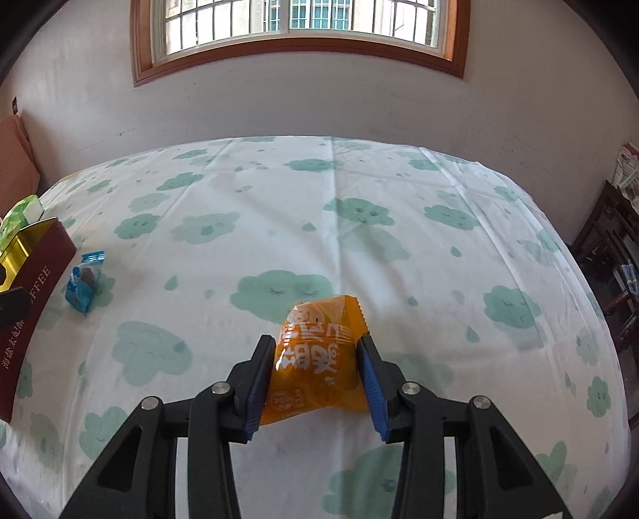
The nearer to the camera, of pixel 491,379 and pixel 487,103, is pixel 491,379.
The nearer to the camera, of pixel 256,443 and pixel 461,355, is pixel 256,443.
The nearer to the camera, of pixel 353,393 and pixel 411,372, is pixel 353,393.
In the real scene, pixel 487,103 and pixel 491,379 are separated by 121.2 cm, point to point.
